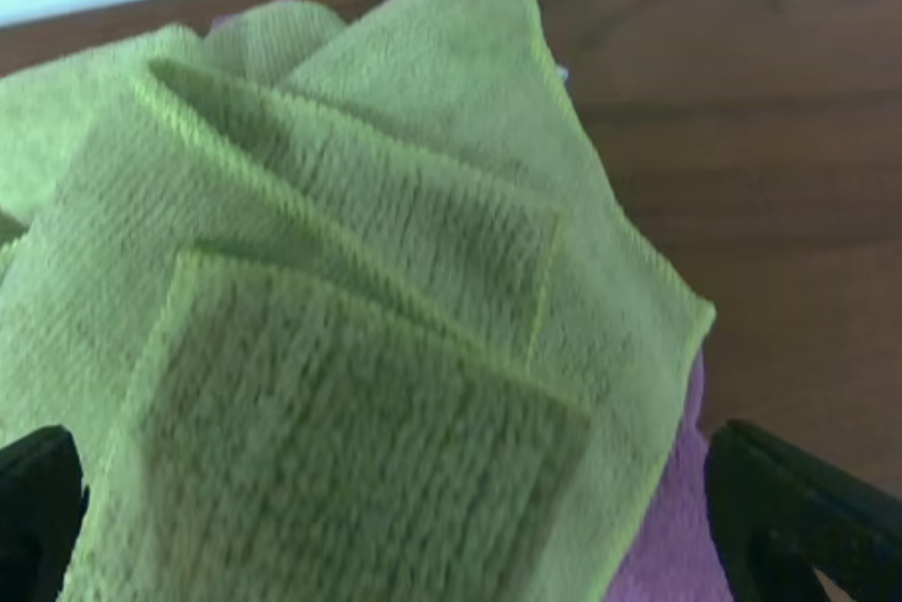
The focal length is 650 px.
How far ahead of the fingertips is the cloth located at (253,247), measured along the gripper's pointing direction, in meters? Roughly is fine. 0.05 m ahead.
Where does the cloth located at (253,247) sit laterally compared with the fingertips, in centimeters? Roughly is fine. It comes to 3 cm left.
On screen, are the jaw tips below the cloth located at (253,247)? Yes.
